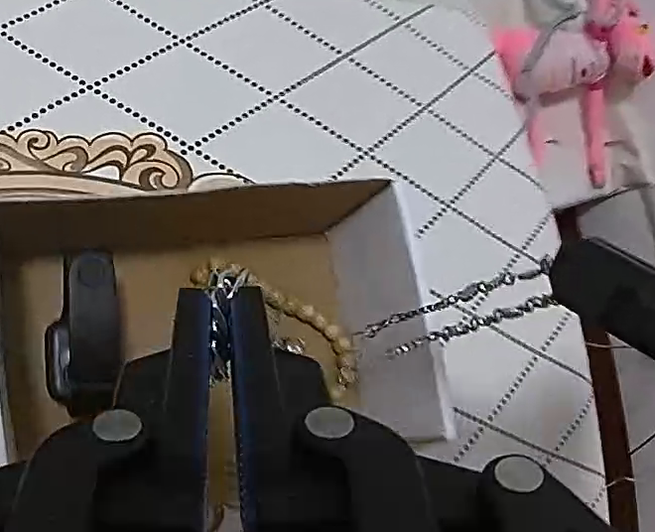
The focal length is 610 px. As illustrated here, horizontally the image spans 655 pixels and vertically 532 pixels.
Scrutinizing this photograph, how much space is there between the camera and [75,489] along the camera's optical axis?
0.068 m

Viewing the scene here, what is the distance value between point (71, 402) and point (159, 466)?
0.165m

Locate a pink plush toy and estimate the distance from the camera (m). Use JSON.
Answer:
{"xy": [594, 65], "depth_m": 0.774}

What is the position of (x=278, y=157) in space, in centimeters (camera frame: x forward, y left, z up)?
(33.2, 2.7, 6.0)

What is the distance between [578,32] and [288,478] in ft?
2.814

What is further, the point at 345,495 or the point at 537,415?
the point at 537,415

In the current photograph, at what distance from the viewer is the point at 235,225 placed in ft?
0.923

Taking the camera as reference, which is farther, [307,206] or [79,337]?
[307,206]

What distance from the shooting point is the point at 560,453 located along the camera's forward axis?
37.1 centimetres

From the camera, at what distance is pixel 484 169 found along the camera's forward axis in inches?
15.75

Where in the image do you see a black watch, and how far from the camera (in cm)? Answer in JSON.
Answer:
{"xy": [89, 323], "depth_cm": 21.6}

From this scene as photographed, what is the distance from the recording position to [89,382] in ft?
0.712

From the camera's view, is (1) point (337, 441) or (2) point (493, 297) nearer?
(1) point (337, 441)

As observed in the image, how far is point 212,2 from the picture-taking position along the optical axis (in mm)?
339

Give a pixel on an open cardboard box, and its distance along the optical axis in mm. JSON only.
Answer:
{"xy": [366, 253], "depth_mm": 299}

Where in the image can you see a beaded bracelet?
(308,315)

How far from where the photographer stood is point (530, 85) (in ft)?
2.584

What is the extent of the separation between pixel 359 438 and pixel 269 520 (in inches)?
0.68

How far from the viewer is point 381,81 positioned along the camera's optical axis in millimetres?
381

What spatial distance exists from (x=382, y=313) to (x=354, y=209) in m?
0.053

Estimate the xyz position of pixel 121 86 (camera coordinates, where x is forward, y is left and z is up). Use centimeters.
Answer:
(30.0, 10.9, 9.4)

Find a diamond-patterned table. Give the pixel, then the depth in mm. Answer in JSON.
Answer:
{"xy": [108, 65], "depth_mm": 300}
